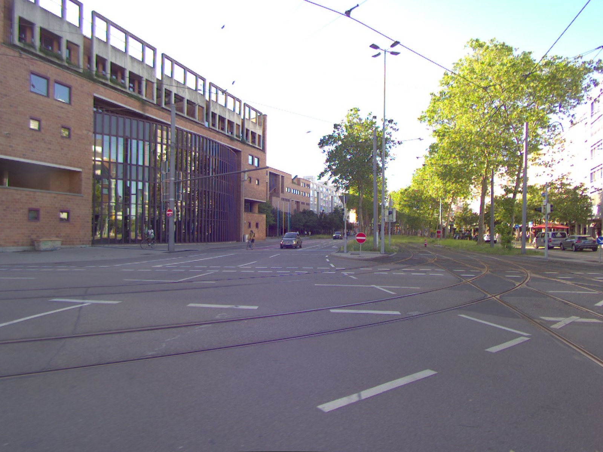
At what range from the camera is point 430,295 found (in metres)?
8.26

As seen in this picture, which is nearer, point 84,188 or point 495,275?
point 495,275

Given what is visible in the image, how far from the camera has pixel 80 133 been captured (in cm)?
3072

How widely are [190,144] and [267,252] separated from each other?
22.0m

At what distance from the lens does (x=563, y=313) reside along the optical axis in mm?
6749

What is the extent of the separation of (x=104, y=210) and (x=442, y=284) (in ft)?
105

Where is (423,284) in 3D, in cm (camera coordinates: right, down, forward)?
(318, 148, 993)

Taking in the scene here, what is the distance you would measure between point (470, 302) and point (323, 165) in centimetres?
4063

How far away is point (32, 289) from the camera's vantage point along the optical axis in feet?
24.6

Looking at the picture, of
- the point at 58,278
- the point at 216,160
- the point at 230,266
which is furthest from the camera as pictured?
the point at 216,160

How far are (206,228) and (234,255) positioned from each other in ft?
75.4

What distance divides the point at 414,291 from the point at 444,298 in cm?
78

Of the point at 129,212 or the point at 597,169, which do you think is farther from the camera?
the point at 597,169

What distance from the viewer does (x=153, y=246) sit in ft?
96.0

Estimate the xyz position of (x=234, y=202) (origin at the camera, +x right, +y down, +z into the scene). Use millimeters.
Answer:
(-9388, -3140, 51095)

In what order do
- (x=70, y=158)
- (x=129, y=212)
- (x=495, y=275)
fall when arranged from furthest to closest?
(x=129, y=212)
(x=70, y=158)
(x=495, y=275)

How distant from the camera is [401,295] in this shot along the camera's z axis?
26.4 ft

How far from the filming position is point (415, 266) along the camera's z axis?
14.8 metres

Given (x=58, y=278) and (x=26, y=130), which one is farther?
(x=26, y=130)

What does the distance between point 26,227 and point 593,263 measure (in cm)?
3524

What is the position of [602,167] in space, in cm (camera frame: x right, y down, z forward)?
(4017, -759, 5182)

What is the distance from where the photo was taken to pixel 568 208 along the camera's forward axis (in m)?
50.4

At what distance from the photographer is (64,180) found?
31140mm
